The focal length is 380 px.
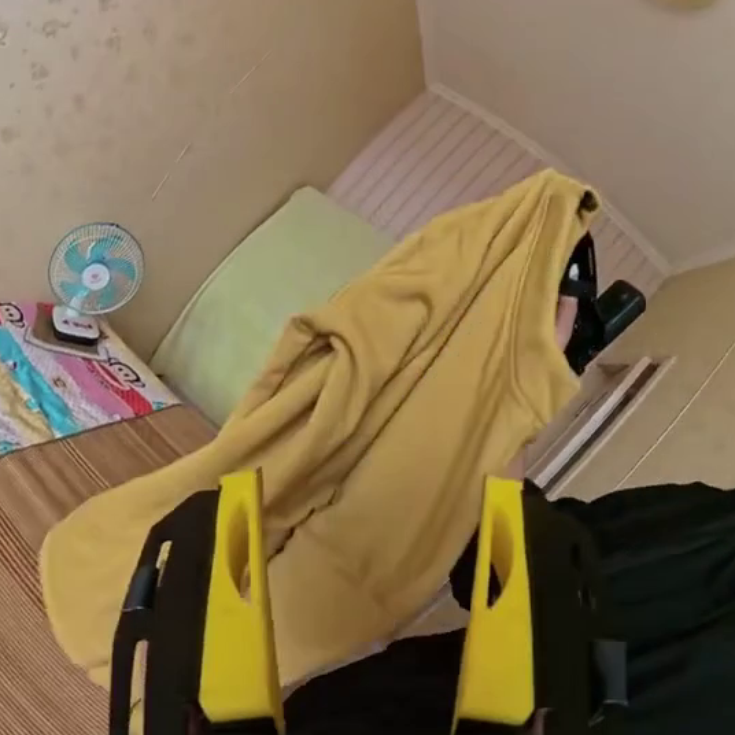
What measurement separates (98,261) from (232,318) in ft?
4.288

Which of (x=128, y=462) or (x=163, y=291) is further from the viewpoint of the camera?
(x=163, y=291)

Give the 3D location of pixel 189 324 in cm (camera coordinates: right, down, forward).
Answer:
(-130.4, -37.3, 274.9)

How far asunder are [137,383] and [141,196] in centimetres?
101.7

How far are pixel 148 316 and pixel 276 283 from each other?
2.983ft

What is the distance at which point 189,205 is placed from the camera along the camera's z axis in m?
2.159

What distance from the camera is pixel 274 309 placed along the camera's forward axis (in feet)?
9.066

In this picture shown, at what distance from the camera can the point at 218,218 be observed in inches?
96.35

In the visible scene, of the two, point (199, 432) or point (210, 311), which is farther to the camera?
point (210, 311)

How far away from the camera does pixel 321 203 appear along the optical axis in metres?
2.855

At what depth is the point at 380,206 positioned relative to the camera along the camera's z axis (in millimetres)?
3174

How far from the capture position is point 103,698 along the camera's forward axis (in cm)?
46.8

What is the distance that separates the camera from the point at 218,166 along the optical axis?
84.43 inches

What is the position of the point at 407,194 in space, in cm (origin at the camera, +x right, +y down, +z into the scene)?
(32.0, -147.3, 316.5)

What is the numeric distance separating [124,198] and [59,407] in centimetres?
115.9

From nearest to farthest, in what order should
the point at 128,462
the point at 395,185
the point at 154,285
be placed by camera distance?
the point at 128,462 → the point at 154,285 → the point at 395,185

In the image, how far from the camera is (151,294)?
2325mm

